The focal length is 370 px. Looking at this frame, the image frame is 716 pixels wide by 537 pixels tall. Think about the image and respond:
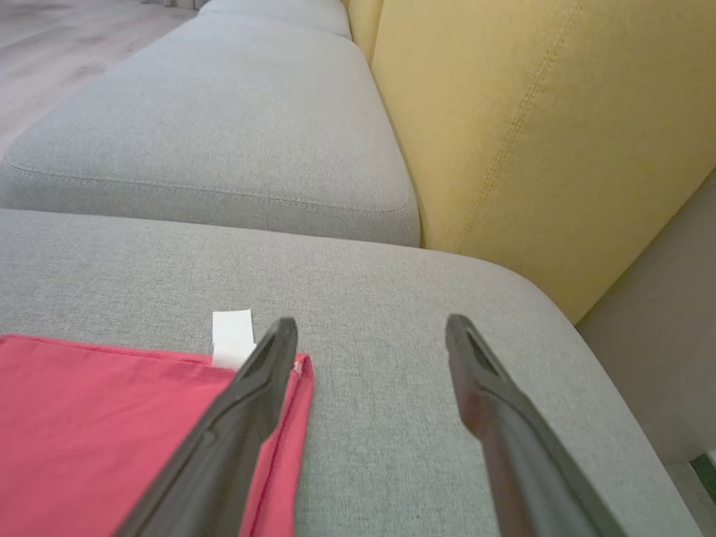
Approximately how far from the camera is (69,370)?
19.8cm

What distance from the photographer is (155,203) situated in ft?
1.484

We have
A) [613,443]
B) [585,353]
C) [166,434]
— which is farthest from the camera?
[585,353]

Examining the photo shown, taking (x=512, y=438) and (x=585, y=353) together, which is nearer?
(x=512, y=438)

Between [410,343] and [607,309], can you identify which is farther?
[607,309]

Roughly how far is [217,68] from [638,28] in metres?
0.636

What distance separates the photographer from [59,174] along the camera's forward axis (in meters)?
0.435

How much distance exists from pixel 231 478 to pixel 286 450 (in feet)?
0.440

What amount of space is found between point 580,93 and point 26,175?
61.8 centimetres

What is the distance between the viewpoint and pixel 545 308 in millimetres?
373

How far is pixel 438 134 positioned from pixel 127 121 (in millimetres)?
429

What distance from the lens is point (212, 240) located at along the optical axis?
0.336 m

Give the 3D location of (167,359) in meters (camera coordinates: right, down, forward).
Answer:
(-0.112, 0.053, 0.213)

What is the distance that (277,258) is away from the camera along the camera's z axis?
0.331 metres

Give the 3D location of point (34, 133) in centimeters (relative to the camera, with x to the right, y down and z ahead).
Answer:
(-40.7, -17.0, 46.9)

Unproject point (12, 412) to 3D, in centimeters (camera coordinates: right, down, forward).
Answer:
(-17.3, 7.2, 17.4)

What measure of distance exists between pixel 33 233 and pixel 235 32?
87.1cm

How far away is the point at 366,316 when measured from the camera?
0.287 m

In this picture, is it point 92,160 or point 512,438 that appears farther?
point 92,160

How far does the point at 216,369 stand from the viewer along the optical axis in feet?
0.698

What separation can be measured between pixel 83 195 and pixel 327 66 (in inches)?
25.64

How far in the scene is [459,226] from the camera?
50.7 cm

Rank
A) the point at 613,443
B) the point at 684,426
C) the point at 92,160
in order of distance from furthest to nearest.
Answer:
1. the point at 684,426
2. the point at 92,160
3. the point at 613,443
